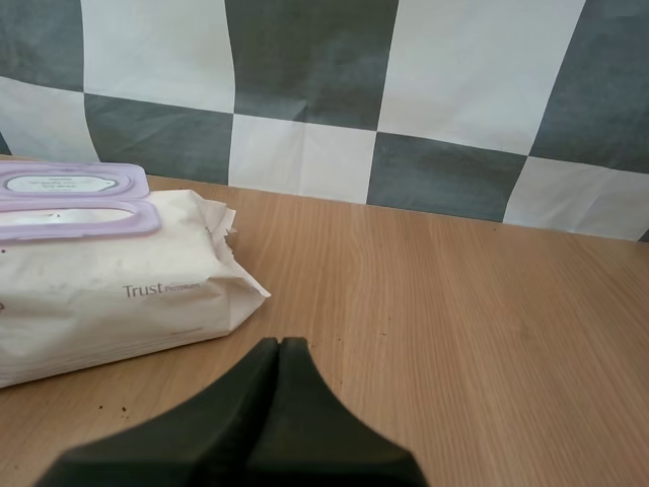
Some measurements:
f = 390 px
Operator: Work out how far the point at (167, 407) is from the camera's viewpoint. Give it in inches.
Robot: Depth: 8.8 in.
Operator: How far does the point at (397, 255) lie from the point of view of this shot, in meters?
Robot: Around 0.370 m.
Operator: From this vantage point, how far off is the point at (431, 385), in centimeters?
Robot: That's 25.5 cm.
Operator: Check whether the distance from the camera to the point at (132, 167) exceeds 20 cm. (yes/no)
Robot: yes
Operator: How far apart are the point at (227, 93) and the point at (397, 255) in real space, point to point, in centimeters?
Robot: 24.2 cm or so.
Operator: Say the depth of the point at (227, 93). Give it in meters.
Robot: Approximately 0.410 m.
